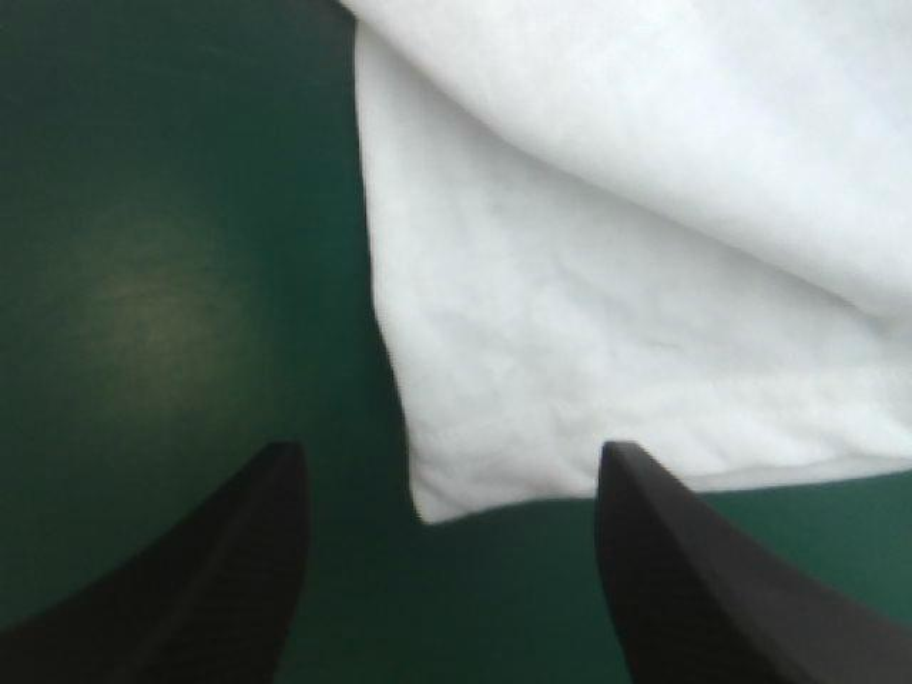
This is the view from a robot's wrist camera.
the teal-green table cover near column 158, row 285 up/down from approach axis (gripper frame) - 0.027m up
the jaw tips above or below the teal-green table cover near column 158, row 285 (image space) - below
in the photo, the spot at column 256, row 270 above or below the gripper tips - above
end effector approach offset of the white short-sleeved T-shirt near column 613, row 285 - 0.031m
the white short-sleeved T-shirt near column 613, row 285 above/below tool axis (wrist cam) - 0.026m up
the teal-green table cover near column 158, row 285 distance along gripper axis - 0.031m
